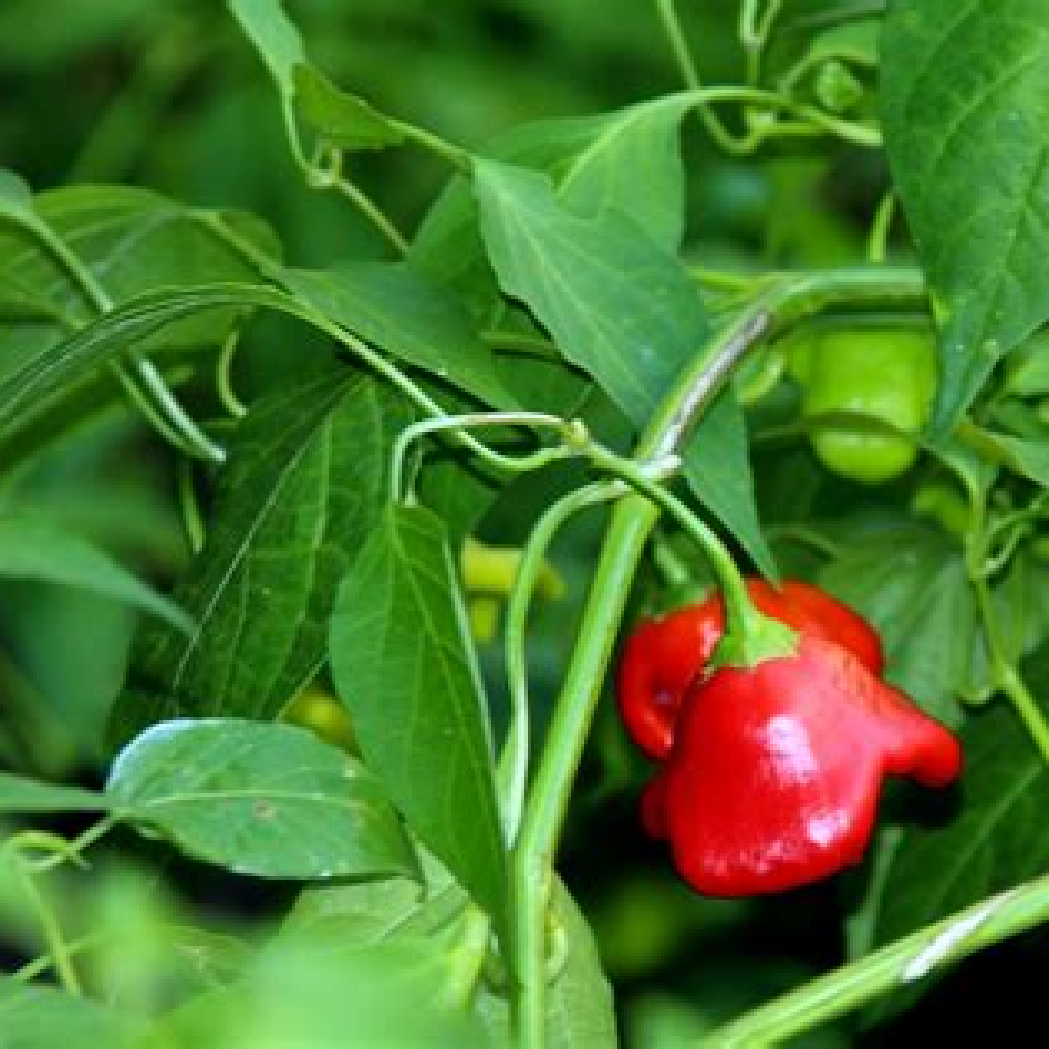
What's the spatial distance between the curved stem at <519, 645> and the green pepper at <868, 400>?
Approximately 16.7cm

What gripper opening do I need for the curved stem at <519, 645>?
Approximately 0.3cm

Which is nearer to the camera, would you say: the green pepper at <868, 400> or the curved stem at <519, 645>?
The curved stem

